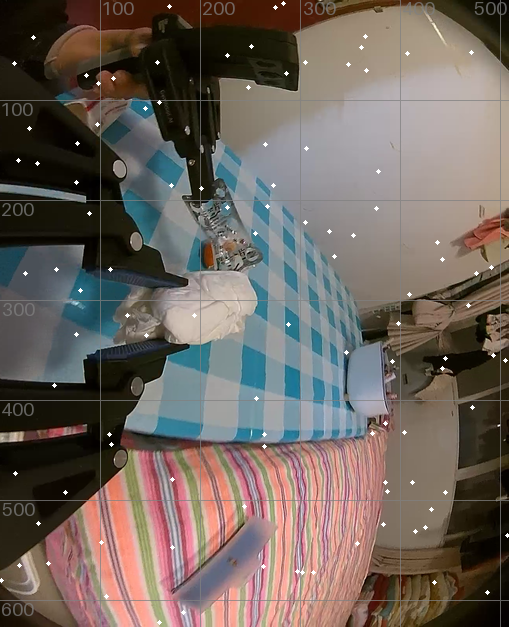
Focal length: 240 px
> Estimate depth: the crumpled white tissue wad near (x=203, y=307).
111 millimetres
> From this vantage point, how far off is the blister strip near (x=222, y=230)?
177 millimetres
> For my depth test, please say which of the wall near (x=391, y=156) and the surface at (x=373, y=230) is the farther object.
The surface at (x=373, y=230)
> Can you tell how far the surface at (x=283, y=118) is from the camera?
528 millimetres
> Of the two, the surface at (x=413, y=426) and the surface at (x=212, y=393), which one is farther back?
The surface at (x=413, y=426)
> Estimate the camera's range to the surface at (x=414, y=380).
1489 millimetres
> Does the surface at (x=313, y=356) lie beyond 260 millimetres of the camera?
Yes
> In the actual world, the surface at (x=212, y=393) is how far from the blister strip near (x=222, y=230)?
174 millimetres
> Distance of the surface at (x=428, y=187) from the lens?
619 millimetres
